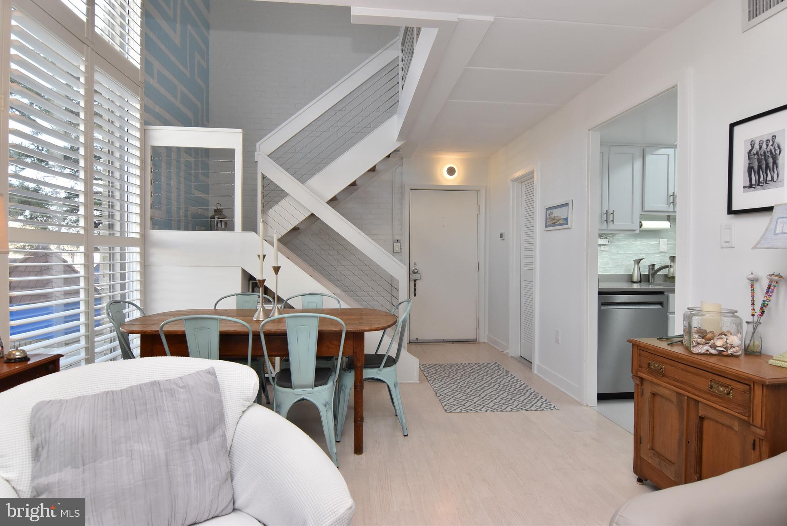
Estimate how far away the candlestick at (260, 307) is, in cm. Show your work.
Endpoints: (263, 278), (258, 320)
Actual size ≈ 27.6 cm
Apparent size = √((263 − 258)² + (320 − 278)²) = 42 px
Focal length ≈ 390 px
Distance = focal length × actual size / apparent size = 390 × 27.6 / 42 = 256.3 cm
